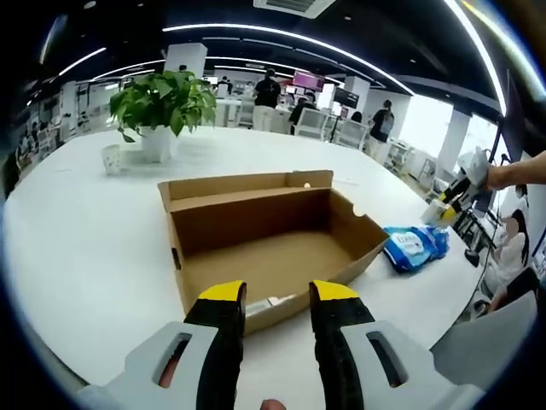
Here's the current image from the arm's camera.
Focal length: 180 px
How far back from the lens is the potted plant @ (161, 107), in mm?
359 millimeters
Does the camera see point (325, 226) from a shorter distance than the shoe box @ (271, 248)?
no
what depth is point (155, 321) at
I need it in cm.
14.9 centimeters
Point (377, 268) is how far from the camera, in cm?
30.2 centimeters
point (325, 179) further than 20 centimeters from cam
yes
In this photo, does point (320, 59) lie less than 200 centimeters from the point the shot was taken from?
no
